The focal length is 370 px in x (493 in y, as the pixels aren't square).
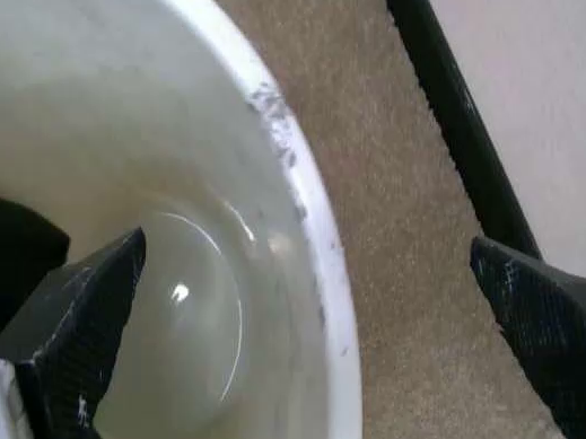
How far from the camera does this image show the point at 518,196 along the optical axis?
13.75 inches

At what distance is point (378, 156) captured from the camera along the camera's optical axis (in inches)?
16.22

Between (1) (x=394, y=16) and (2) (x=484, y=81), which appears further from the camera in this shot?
(1) (x=394, y=16)

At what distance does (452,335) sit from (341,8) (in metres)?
0.298

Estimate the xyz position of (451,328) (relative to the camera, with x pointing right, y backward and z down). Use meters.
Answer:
(0.165, -0.395, 0.087)

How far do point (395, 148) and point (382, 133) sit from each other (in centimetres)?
1.9

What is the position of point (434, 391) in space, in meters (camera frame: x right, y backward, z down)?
(0.146, -0.386, 0.134)

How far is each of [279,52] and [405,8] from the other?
13.9 centimetres

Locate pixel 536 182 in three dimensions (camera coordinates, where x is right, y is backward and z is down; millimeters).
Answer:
(208, -328, -24)

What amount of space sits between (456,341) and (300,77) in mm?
272

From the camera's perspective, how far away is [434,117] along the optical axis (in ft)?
1.367

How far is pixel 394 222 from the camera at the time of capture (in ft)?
1.317

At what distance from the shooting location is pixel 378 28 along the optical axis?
0.431 metres

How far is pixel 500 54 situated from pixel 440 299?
7.26 inches

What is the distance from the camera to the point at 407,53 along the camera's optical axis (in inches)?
16.79

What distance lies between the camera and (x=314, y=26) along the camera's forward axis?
1.395 feet

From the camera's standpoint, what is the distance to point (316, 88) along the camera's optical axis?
1.369 feet

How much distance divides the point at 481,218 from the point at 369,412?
194 mm

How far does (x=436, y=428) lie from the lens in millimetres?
382
